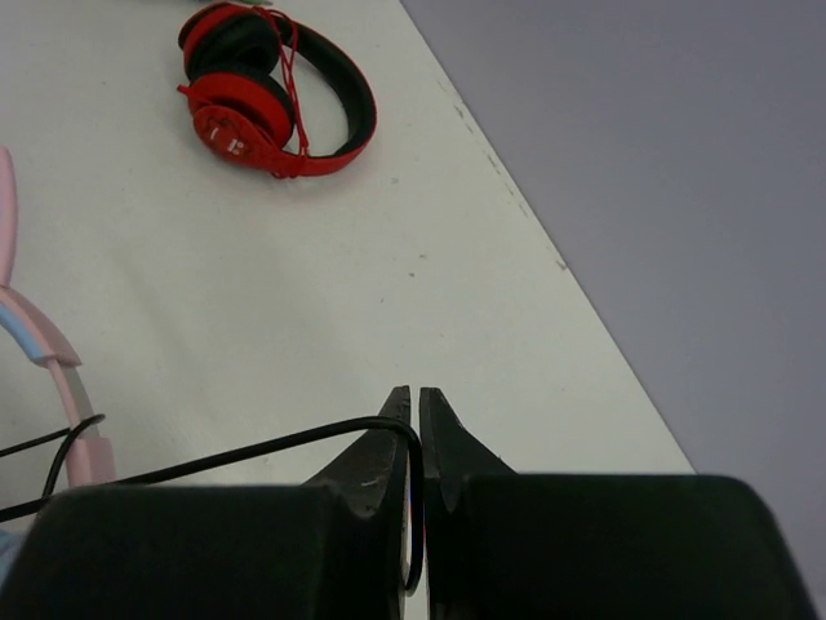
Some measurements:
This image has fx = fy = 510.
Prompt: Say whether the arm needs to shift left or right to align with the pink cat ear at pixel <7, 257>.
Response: Left.

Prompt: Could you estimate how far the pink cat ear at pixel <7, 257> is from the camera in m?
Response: About 0.173 metres.

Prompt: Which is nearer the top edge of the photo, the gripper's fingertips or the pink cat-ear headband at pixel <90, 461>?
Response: The gripper's fingertips.

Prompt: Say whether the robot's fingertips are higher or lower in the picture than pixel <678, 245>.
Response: Lower.

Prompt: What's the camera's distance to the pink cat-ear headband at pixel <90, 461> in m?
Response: About 0.182 metres.

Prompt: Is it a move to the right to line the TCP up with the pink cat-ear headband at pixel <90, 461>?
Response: No.

